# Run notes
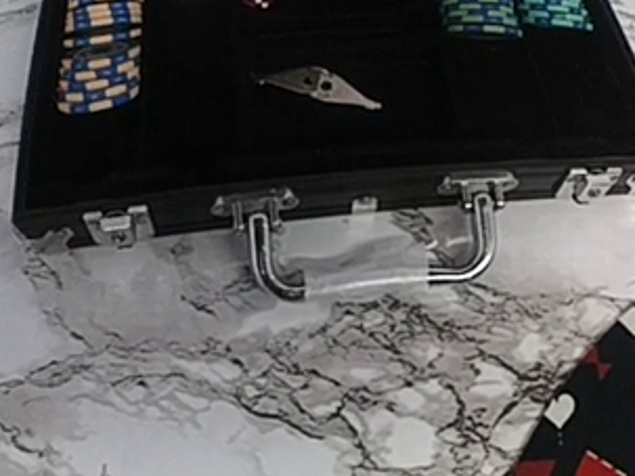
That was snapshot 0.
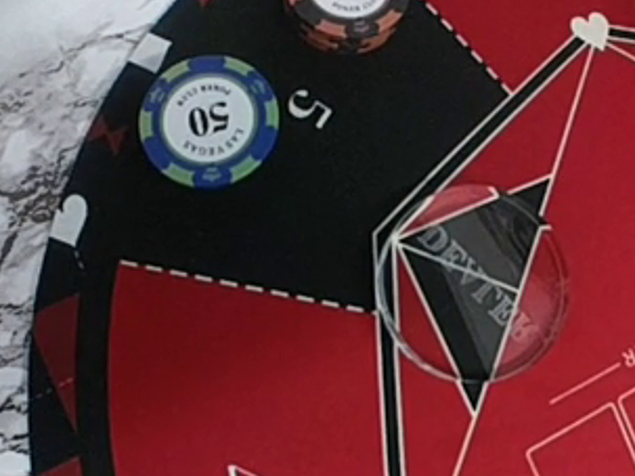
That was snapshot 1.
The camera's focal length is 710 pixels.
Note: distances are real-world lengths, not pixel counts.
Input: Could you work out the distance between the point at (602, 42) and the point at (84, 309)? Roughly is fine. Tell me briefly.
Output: They're about 0.20 m apart.
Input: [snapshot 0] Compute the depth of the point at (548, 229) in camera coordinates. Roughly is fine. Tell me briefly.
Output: 0.32 m or so.
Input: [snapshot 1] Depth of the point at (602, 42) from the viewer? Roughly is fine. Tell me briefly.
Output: Somewhere near 0.24 m.
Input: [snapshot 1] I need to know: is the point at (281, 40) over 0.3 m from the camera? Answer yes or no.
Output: No.
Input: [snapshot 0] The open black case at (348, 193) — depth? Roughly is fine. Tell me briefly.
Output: Its depth is about 0.30 m.
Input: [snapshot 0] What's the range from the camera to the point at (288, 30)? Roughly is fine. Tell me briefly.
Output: 0.36 m.
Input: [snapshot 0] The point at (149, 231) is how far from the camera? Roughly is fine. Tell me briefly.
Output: About 0.30 m.
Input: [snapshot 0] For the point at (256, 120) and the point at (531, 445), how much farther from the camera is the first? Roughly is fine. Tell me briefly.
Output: 0.07 m behind.
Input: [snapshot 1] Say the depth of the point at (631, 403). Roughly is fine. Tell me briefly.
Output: That's 0.21 m.
